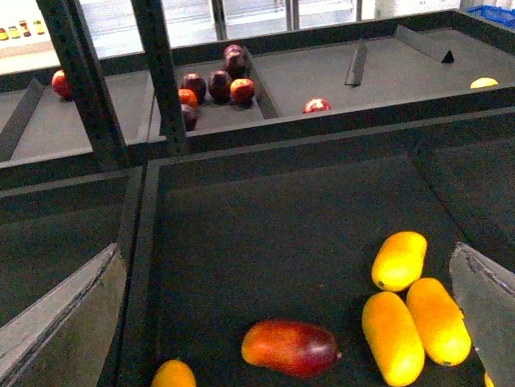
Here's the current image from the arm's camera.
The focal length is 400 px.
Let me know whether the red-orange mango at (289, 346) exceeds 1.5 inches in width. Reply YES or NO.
YES
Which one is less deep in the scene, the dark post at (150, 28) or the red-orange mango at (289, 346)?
Looking at the dark post at (150, 28) and the red-orange mango at (289, 346), what sits nearer the lens is the red-orange mango.
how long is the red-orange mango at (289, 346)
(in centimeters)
Lengthwise, the red-orange mango at (289, 346) comes in at around 12.1 centimeters.
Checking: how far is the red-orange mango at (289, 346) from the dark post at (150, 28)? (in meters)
The distance of the red-orange mango at (289, 346) from the dark post at (150, 28) is about 0.580 meters.
